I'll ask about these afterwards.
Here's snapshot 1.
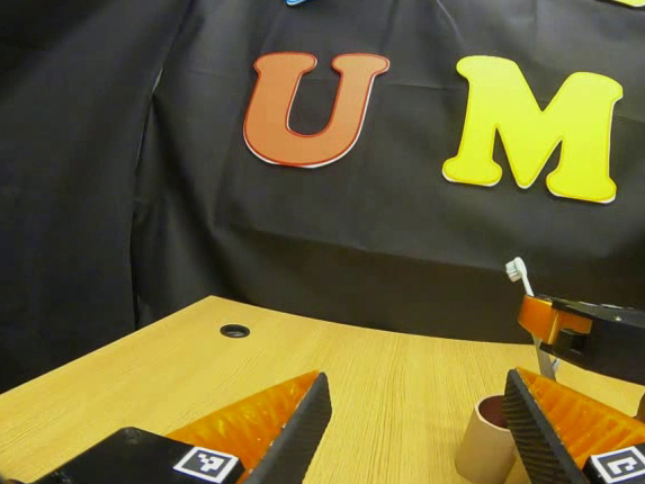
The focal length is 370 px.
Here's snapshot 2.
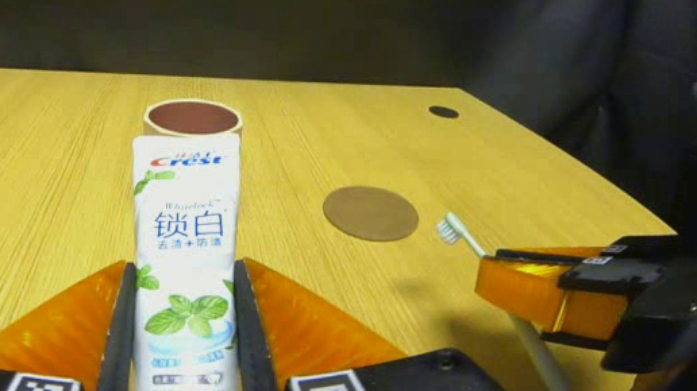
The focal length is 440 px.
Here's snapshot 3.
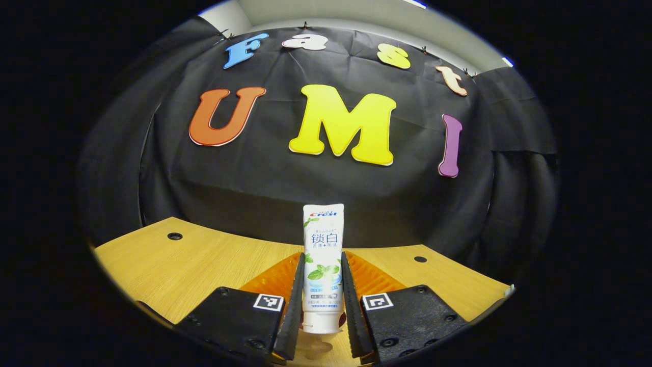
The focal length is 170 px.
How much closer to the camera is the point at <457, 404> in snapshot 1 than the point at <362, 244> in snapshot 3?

114mm.

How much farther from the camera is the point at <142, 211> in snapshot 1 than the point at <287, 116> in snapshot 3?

231mm.

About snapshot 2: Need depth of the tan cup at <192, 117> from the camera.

~305mm.

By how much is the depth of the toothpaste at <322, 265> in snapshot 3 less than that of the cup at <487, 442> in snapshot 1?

133mm.

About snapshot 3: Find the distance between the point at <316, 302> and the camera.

~92mm.

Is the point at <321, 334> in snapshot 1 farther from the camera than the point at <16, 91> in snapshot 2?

Yes.

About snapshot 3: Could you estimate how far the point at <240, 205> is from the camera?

~459mm.

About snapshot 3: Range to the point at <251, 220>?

~468mm.

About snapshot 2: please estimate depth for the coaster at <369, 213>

~389mm.

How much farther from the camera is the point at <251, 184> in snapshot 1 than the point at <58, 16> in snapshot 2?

219mm.

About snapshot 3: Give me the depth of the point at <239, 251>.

~375mm.

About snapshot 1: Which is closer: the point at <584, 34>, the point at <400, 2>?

The point at <584, 34>.

